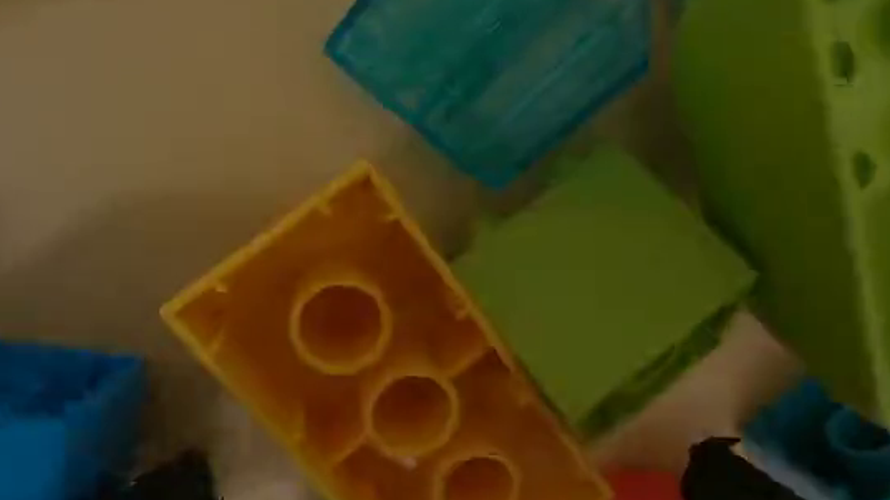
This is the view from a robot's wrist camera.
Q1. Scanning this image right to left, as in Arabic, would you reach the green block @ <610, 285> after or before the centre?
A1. before

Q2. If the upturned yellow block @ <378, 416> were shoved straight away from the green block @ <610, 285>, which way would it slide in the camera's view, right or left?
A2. left

